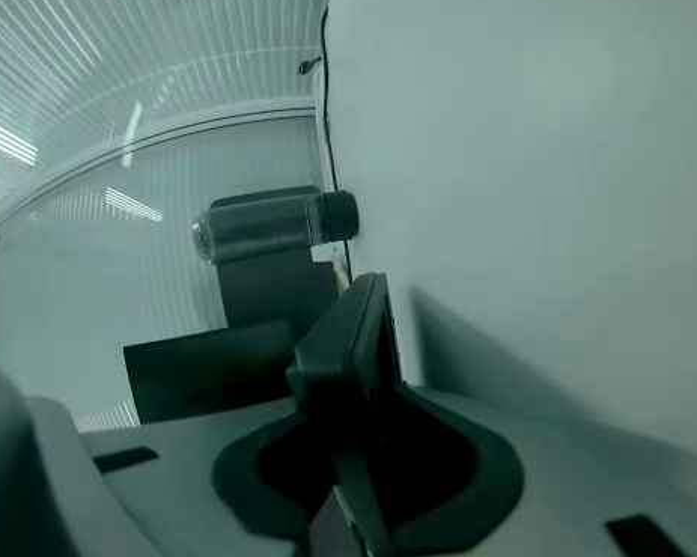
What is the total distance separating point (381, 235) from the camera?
22.0 cm

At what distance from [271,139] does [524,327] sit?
601 millimetres

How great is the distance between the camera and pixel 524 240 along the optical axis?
0.243 feet

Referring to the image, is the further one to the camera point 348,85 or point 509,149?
point 348,85

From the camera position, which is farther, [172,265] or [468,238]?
[172,265]

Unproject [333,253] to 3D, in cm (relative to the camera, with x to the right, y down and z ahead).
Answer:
(-3.1, -5.0, 45.6)

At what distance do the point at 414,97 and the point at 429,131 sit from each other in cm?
2.9

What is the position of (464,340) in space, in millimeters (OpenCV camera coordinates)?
(69, 38, 125)

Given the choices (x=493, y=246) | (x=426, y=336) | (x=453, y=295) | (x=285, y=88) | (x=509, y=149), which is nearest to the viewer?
(x=509, y=149)

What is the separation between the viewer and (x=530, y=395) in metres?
0.08

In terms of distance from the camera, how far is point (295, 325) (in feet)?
1.25

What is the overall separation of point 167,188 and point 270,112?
0.30 metres

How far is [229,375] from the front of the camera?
354mm

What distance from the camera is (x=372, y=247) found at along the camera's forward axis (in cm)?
25.2

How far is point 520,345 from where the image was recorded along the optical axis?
0.09 m

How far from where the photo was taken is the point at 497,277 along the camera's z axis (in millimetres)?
92

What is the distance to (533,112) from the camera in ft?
0.17

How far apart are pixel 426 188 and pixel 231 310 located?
1.410 ft

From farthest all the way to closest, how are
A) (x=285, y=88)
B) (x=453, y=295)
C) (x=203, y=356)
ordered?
(x=285, y=88) > (x=203, y=356) > (x=453, y=295)

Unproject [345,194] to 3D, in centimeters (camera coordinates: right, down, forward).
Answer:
(-0.5, -10.7, 28.1)

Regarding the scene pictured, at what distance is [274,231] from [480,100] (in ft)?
0.81

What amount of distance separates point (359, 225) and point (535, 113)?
23.8cm
